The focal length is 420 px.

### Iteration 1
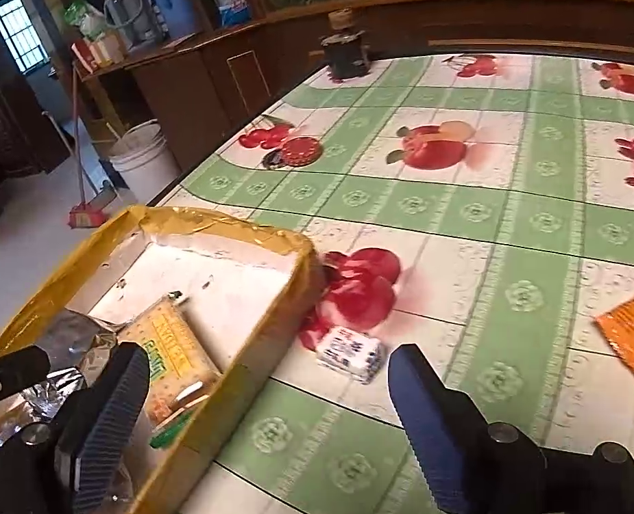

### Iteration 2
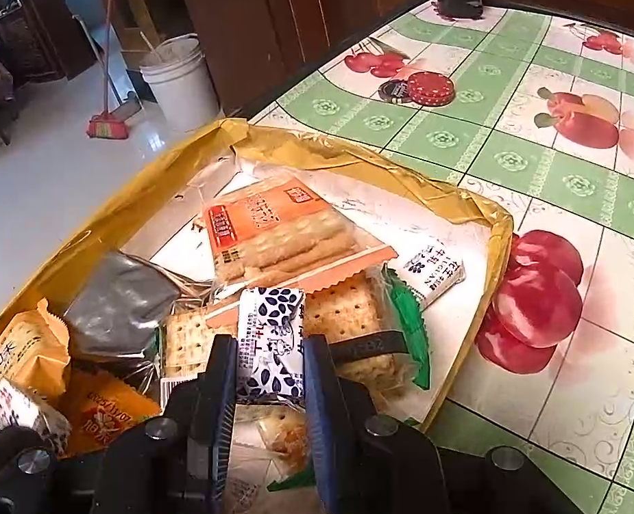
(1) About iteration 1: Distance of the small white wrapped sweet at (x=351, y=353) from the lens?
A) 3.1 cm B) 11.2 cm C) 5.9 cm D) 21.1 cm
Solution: D
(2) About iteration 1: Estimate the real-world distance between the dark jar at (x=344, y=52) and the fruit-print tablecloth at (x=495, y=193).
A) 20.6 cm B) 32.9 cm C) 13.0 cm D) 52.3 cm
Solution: B
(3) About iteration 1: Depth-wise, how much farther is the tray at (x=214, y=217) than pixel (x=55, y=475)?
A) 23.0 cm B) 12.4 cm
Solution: A
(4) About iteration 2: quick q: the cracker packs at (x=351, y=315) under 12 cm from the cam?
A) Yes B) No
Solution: B
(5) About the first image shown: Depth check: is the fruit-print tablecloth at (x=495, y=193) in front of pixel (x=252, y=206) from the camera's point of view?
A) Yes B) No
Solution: A
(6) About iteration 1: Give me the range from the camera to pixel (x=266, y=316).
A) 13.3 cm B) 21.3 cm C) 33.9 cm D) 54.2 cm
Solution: B
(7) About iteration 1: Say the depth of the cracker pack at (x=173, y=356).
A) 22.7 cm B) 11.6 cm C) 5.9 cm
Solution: A
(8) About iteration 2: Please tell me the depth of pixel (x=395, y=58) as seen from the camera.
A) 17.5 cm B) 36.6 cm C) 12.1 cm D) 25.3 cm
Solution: B
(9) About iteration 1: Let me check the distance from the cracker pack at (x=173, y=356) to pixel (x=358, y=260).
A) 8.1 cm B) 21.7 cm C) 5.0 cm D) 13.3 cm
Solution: D
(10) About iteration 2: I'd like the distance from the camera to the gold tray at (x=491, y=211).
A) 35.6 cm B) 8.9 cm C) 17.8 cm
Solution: C
